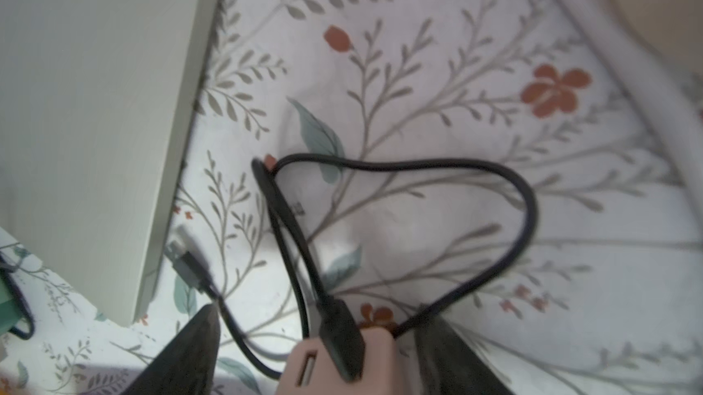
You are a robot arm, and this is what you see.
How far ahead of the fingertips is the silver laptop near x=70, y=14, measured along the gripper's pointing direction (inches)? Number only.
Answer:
2.6
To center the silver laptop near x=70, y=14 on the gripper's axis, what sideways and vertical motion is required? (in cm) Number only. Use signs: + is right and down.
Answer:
(-10.4, -8.9)
